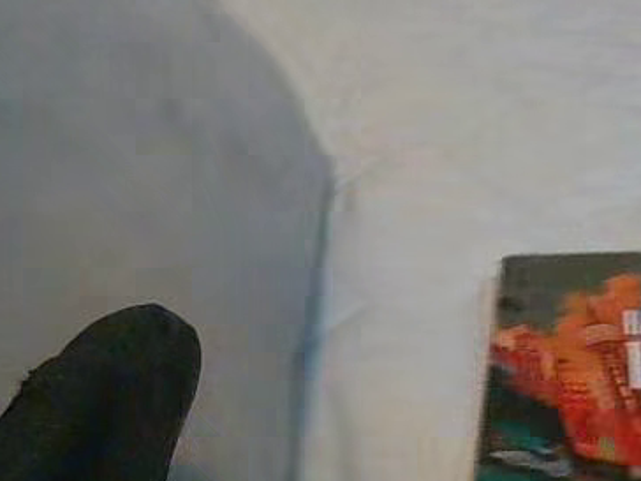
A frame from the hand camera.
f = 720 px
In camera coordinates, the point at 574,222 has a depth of 357 mm.
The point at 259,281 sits 234 mm from the camera.
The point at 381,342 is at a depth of 314 mm.
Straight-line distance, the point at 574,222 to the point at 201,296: 229 mm.
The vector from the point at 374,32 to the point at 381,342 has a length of 330 mm.
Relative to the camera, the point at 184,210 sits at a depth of 206 mm.
